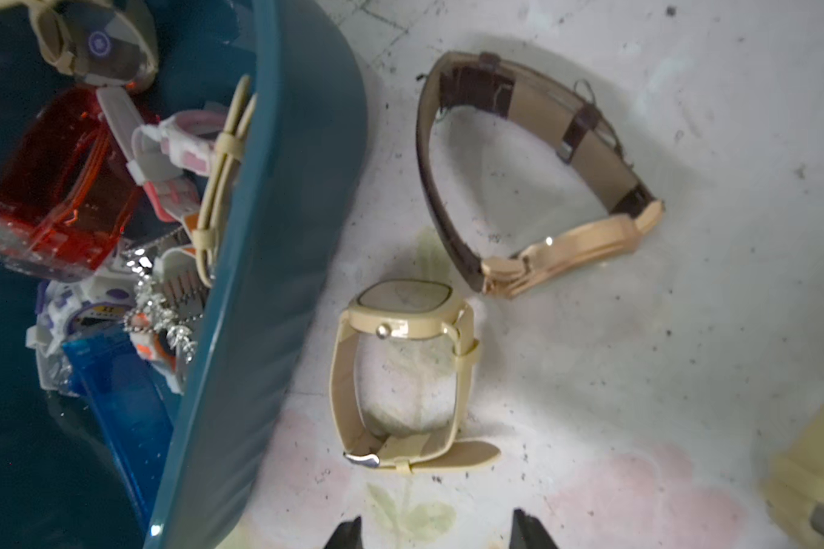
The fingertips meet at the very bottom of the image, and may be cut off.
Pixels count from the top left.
Up-down offset from the TCP line to the brown-strapped watch at pixel (524, 186), per the wrist camera in cm? -> up: 6.2cm
The cream watch at pixel (404, 382), relative to the gripper: left side or right side? -> left
Looking at the image, does the brown-strapped watch at pixel (524, 186) sit to the right of the end effector? -> yes
Tell me whether the jaws would still fall short of the brown-strapped watch at pixel (524, 186) once pushed 10cm along their axis. -> no
